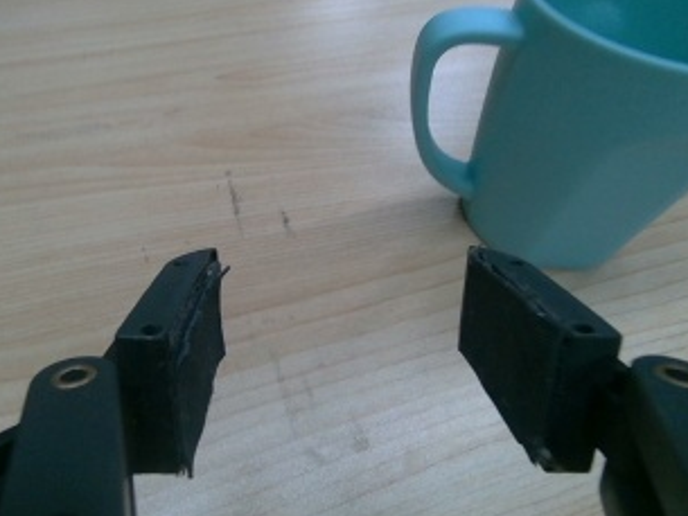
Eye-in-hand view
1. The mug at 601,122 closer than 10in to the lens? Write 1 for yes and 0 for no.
1
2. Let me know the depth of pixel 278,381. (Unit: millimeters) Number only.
178
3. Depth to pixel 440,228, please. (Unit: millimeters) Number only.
230
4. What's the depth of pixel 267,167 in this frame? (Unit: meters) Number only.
0.24
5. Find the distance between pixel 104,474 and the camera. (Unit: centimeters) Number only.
5
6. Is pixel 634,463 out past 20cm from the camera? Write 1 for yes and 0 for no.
0
